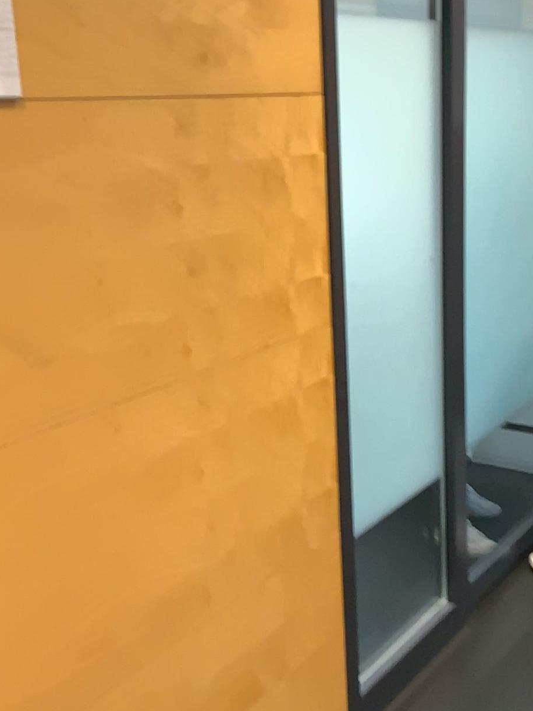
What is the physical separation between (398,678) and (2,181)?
180cm

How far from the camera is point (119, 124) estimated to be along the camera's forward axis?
59.6 inches

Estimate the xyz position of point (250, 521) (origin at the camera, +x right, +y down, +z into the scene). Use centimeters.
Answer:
(-3, 35, 195)

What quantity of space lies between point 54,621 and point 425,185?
150cm

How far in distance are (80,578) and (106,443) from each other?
23cm

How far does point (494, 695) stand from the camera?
8.06ft

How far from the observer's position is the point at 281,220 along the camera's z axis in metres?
1.91

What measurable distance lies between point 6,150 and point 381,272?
3.82 feet

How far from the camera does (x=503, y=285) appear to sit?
3.09 metres

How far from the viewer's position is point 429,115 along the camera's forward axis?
2405mm

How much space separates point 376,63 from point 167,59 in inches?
29.1

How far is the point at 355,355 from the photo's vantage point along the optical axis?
2.21m

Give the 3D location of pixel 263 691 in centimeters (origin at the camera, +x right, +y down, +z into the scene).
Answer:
(-1, 74, 206)

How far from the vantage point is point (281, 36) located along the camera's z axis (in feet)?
6.03

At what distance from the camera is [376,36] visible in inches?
84.1

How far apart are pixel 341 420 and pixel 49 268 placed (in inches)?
37.8

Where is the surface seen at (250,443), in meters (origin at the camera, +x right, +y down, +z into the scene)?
(-0.03, 0.18, 1.91)

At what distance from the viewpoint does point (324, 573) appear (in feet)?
7.24
